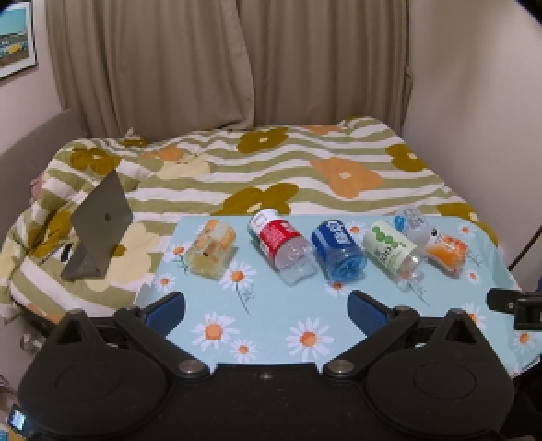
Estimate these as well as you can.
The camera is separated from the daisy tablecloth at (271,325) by 0.337 m.
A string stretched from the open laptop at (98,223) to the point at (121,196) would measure 0.169 m.
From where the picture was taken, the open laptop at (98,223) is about 0.625 m away.
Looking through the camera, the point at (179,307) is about 0.133 m away.
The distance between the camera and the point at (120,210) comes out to 0.756 m.
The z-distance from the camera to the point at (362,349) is 0.068 m.
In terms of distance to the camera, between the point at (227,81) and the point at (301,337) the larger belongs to the point at (227,81).
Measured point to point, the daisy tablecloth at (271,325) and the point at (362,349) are 0.285 m apart.
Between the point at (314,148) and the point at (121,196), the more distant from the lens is the point at (314,148).
